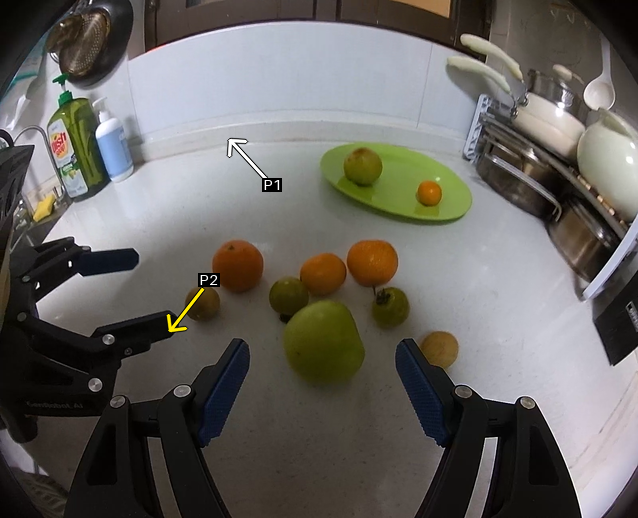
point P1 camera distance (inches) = 16
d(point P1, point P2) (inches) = 16
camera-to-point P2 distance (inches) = 5
